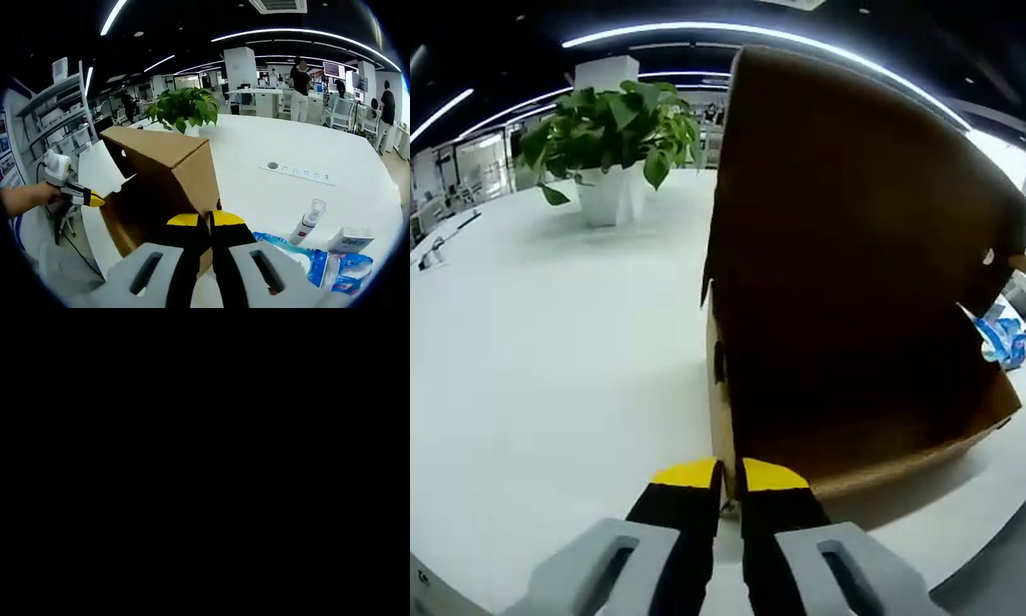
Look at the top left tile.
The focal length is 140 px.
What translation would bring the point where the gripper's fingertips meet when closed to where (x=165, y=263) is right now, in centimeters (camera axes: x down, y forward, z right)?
(-0.4, -8.3, -3.0)

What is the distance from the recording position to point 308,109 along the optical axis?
1978 mm

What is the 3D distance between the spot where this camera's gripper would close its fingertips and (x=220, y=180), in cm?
29.3

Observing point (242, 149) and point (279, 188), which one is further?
point (242, 149)

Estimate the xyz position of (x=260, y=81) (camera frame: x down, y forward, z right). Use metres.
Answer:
(-2.831, 4.577, 2.223)

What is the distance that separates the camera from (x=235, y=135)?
69.5cm

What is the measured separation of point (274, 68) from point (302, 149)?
6.463 m

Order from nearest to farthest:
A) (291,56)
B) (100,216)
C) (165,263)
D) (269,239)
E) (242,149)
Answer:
(165,263), (269,239), (100,216), (242,149), (291,56)

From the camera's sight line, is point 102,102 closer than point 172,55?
No

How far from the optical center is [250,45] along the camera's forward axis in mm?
4072

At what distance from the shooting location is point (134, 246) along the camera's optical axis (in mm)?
228

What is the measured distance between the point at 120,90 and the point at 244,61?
5721mm

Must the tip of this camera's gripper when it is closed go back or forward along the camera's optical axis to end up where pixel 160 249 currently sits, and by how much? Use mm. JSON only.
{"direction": "back", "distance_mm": 74}

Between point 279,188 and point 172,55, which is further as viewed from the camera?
point 172,55

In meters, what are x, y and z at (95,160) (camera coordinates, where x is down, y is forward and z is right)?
(0.066, 0.739, -0.804)

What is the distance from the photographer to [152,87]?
583.6 centimetres

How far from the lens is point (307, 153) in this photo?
448mm

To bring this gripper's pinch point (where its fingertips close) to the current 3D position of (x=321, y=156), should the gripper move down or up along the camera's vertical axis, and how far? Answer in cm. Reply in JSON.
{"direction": "up", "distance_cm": 3.6}

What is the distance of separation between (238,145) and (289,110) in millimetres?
2464

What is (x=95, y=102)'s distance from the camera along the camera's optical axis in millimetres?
4451

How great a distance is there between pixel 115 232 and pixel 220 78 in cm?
646.9

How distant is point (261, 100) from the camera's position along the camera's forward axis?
270.4 cm

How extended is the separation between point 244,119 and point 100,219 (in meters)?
0.983

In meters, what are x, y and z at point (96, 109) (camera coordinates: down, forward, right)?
(-2.002, 4.538, -5.102)

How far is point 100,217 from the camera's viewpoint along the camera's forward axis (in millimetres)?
308

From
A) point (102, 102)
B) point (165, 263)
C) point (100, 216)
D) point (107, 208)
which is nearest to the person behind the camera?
point (165, 263)

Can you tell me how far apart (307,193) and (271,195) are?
0.116 meters
